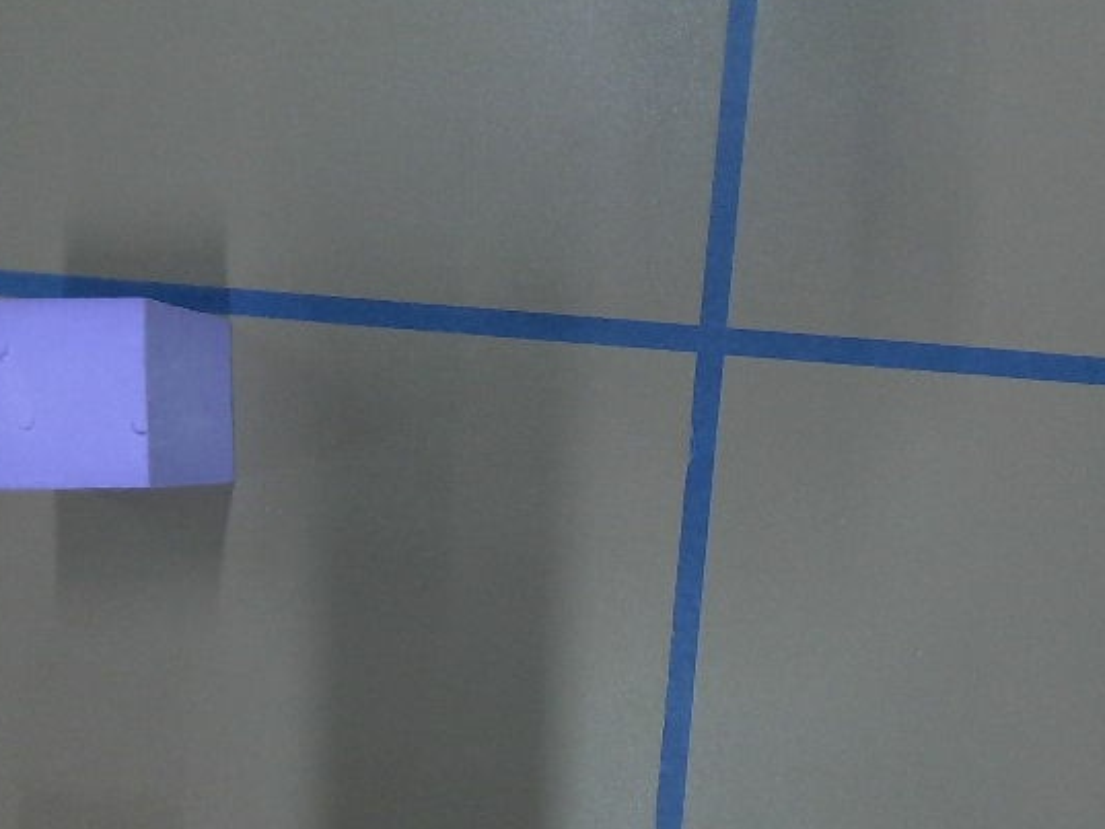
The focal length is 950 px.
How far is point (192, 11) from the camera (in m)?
0.354
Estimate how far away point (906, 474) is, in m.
0.350
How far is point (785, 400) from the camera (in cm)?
35.1
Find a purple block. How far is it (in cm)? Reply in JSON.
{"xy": [97, 393], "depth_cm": 29.9}
